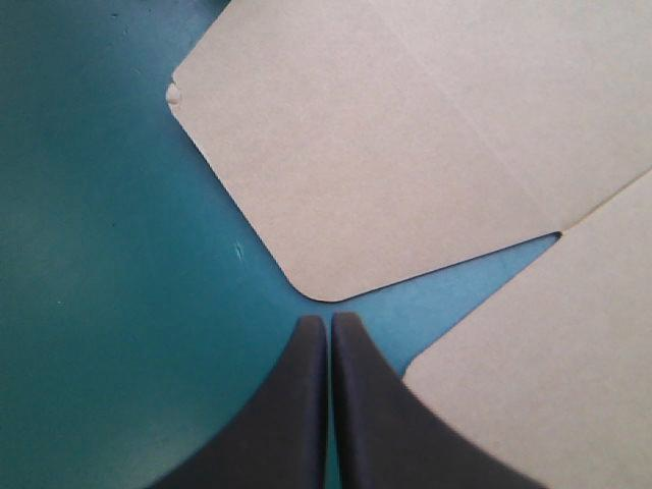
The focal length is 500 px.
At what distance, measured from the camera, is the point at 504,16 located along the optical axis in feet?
0.74

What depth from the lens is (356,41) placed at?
0.23m

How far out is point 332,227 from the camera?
0.21m

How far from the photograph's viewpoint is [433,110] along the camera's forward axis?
0.715 ft

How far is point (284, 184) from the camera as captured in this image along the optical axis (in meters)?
0.21

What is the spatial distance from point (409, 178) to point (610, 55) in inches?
3.99

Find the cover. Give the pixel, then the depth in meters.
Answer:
[341,173], 0.214 meters

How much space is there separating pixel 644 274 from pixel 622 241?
0.046 ft

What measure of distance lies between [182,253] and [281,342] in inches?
2.22

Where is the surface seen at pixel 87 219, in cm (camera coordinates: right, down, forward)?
(-10.2, 0.0, 22.1)

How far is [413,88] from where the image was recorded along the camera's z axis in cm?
22.2

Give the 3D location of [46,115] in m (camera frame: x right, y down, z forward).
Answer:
(-0.129, -0.049, 0.238)

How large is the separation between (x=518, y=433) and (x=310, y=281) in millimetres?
92

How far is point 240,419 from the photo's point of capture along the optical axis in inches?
2.97

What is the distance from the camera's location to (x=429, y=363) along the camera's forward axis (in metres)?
0.19
